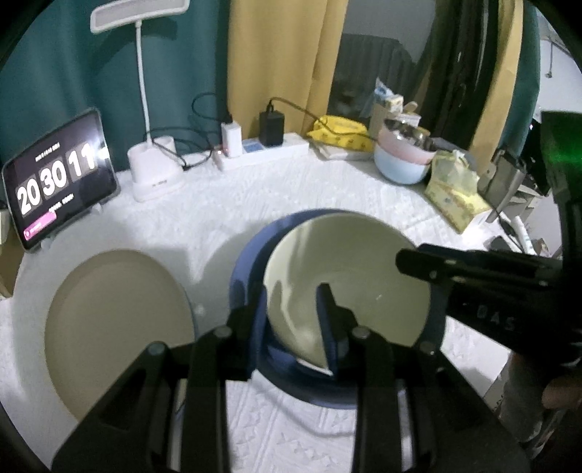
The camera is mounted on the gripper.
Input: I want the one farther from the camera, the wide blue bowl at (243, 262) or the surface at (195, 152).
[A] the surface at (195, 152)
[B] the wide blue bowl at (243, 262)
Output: A
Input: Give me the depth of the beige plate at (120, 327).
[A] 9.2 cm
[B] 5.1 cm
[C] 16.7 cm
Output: C
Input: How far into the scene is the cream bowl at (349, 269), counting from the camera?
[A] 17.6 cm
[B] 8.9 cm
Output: A
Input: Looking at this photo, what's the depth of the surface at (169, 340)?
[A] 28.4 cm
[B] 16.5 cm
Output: B
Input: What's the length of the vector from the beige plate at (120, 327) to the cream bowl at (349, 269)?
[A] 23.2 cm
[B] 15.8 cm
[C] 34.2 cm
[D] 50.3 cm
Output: A
